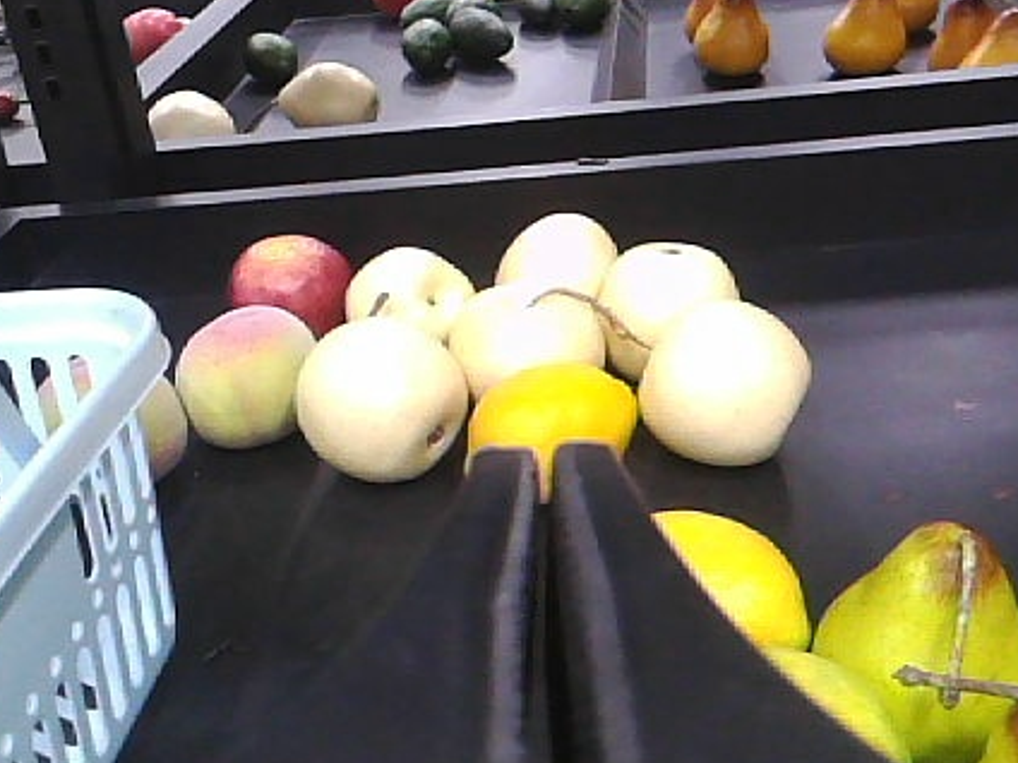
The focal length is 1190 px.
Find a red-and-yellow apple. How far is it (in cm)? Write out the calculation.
Position in the image: (238, 368)
Edge pixels: (223, 448), (256, 305)
Apparent size = √((256 − 223)² + (448 − 305)²) = 147 px
True size ≈ 7.9 cm
Distance = focal length × true size / apparent size = 1190 × 7.9 / 147 = 64.0 cm
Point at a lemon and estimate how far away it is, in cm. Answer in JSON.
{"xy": [740, 567], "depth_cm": 43.9}
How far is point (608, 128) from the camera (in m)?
0.895
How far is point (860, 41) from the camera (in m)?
1.108
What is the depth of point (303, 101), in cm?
105.9
